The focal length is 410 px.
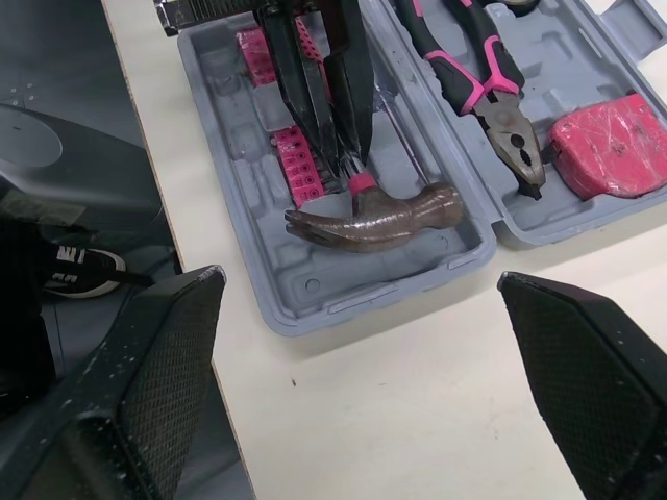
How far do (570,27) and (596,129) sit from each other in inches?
3.29

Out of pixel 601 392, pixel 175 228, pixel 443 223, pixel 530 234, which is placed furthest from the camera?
pixel 175 228

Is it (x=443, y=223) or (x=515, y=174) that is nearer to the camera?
(x=443, y=223)

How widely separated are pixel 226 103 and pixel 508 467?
245 millimetres

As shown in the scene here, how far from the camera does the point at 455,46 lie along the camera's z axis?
25.3 centimetres

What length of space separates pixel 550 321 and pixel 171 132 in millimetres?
237

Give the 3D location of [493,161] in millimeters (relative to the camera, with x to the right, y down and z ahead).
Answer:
(86, -50, 221)

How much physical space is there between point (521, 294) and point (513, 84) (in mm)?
188

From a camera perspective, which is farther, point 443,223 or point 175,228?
point 175,228

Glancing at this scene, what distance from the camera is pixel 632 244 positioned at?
220 mm

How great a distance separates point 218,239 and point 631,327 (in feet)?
0.64

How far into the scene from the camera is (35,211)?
0.32 metres

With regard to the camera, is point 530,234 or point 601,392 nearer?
point 601,392

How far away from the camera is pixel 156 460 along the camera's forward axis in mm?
64

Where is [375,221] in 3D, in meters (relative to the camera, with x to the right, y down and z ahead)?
(0.017, -0.013, 0.172)

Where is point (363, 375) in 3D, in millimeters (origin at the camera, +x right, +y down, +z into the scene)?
(14, 60, 199)

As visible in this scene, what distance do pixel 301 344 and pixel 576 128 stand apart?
0.19 meters

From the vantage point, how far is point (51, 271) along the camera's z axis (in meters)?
0.81

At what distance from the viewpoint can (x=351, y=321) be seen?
0.21m

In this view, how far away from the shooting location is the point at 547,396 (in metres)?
0.08

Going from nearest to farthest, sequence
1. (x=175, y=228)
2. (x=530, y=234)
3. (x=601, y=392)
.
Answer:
1. (x=601, y=392)
2. (x=530, y=234)
3. (x=175, y=228)

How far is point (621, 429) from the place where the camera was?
0.201ft

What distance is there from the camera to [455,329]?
0.21 metres
